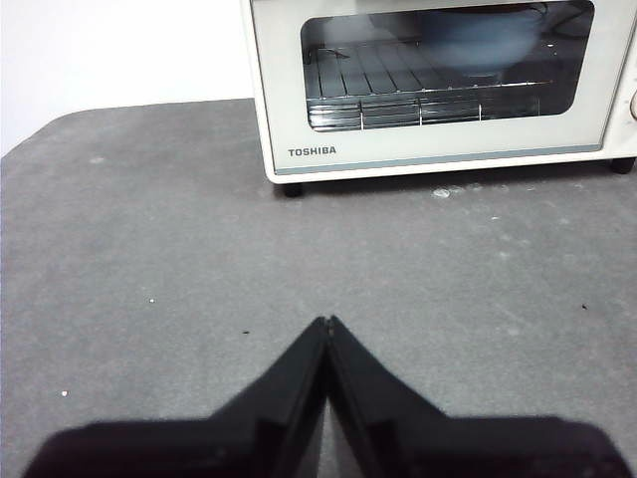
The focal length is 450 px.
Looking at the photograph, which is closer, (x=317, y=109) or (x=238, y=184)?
(x=317, y=109)

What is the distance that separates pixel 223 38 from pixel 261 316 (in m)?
0.507

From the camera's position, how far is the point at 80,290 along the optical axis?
1.103 ft

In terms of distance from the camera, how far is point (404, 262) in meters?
0.343

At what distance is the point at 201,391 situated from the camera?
254mm

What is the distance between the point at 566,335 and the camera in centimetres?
27.4

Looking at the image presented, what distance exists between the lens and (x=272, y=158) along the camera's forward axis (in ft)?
1.318

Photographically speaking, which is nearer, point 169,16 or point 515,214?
point 515,214

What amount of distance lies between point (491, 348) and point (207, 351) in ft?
0.562

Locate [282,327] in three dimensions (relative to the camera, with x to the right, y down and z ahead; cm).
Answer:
(-2.9, 5.7, 29.3)

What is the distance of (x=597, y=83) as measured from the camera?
0.368m

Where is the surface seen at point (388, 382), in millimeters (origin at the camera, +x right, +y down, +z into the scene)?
(13, 29, 91)

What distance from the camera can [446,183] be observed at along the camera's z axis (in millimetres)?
444

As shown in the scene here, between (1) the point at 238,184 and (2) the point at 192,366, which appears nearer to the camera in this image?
(2) the point at 192,366

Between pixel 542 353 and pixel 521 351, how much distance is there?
0.039 feet

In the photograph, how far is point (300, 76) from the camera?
0.362 meters

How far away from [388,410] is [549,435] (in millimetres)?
31
